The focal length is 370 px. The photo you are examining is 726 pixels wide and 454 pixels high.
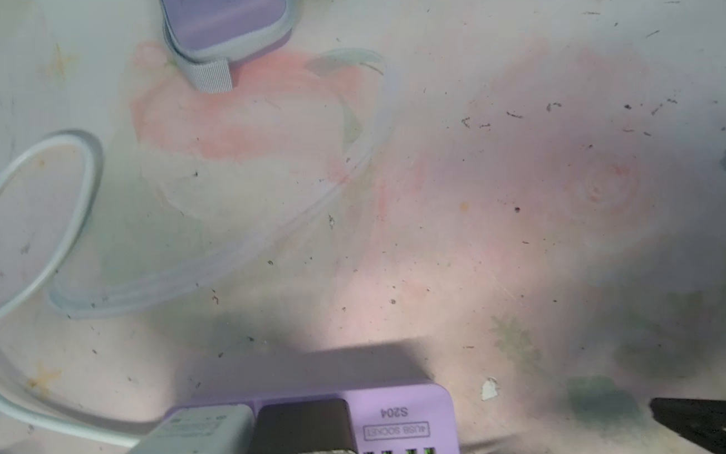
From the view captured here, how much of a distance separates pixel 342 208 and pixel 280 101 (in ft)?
0.272

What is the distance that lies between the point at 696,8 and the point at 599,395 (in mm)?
240

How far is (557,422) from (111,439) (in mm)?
266

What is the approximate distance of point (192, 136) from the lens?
9.82 inches

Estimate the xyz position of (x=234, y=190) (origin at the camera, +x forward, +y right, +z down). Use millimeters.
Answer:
(242, -87, -22)

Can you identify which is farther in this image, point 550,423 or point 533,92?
point 533,92

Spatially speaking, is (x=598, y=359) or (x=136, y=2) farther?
(x=136, y=2)

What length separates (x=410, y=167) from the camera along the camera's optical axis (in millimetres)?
254

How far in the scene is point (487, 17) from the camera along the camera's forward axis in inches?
11.13

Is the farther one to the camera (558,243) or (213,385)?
(558,243)

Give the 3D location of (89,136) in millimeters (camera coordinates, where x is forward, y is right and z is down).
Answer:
(245, -193, -60)

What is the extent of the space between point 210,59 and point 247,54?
2.4 centimetres

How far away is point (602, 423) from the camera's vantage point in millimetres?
225

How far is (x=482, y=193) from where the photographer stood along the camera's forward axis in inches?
9.97

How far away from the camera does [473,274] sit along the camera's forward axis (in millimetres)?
240

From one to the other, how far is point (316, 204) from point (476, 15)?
163 mm

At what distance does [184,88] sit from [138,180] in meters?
0.068

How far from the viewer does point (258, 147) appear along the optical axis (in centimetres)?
25.0

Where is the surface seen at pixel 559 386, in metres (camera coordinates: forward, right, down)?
(0.228, 0.111, 0.088)

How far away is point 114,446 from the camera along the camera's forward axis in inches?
7.87

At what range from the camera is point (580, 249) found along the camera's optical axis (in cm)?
24.9
